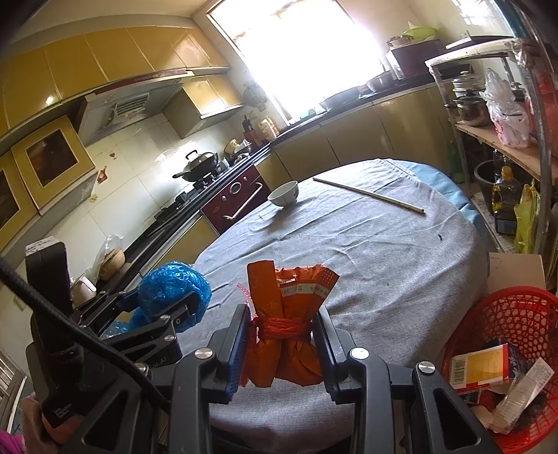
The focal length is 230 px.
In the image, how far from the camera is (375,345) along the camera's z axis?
226 mm

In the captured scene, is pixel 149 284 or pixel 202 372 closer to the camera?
pixel 202 372

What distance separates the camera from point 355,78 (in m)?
1.606

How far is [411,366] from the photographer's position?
0.177 m

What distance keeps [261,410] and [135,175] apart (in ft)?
5.232

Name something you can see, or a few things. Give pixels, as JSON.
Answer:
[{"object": "red mesh basket", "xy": [514, 307]}]

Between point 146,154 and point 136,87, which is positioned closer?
point 136,87

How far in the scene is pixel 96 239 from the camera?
1022 millimetres

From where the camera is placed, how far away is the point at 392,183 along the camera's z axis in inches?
20.41

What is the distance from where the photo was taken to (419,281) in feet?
0.841

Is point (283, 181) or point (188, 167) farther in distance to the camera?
point (283, 181)

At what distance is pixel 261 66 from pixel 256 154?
1.175 m

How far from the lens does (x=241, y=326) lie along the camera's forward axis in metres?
0.096

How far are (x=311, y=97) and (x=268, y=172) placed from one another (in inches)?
40.68

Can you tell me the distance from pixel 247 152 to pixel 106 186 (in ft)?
3.811

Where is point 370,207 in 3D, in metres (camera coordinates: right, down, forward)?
(0.208, -0.048, 0.488)

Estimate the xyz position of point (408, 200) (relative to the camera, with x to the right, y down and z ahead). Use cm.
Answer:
(27.5, -6.2, 42.5)

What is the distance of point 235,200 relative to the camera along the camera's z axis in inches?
48.88
